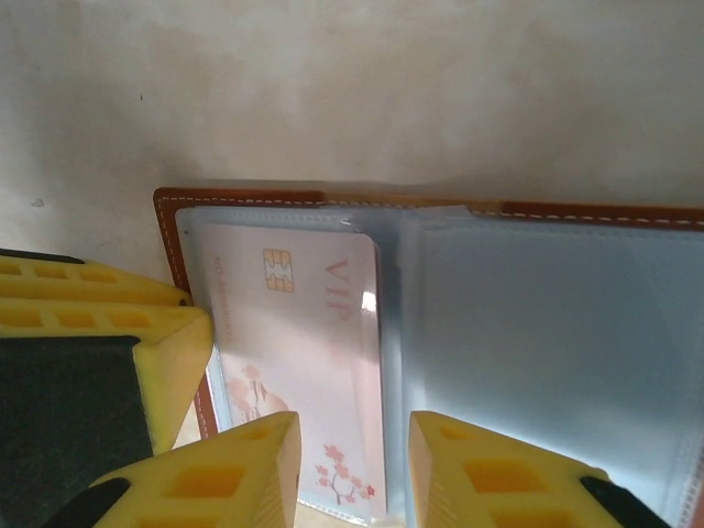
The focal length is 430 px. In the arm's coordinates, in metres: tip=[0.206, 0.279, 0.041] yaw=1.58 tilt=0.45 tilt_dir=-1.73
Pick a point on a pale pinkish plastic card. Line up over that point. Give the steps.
Pale pinkish plastic card: pixel (298, 364)
Spot straight below the gripper: (391, 376)
Error right in the image ≈ -0.027 m
Error up in the image ≈ -0.003 m
Image right, in the arm's axes = (cos(yaw), sin(yaw)) = (cos(1.58), sin(1.58)) = (-0.009, 1.000)
Image up, in the arm's axes = (-sin(yaw), cos(yaw)) = (-1.000, -0.009)
Move = error right * image right + error up * image up = -0.027 * (-0.009, 1.000) + (-0.003) * (-1.000, -0.009) = (0.003, -0.027) m
Target = tip + move = (0.206, 0.279) + (0.003, -0.027) = (0.209, 0.252) m
Distance to move = sqrt(0.003^2 + (-0.027)^2) = 0.027 m
Lined up to begin with (within 0.02 m)? 0.027 >= 0.02, so no
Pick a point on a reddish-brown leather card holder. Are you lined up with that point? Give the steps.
Reddish-brown leather card holder: pixel (166, 220)
Spot straight below the gripper: (391, 376)
Error right in the image ≈ -0.078 m
Error up in the image ≈ 0.032 m
Image right, in the arm's axes = (cos(yaw), sin(yaw)) = (cos(1.58), sin(1.58)) = (-0.009, 1.000)
Image up, in the arm's axes = (-sin(yaw), cos(yaw)) = (-1.000, -0.009)
Move = error right * image right + error up * image up = -0.078 * (-0.009, 1.000) + 0.032 * (-1.000, -0.009) = (-0.031, -0.078) m
Target = tip + move = (0.206, 0.279) + (-0.031, -0.078) = (0.175, 0.201) m
Distance to move = sqrt((-0.031)^2 + (-0.078)^2) = 0.084 m
Lined up (within 0.02 m)? 0.084 >= 0.02, so no
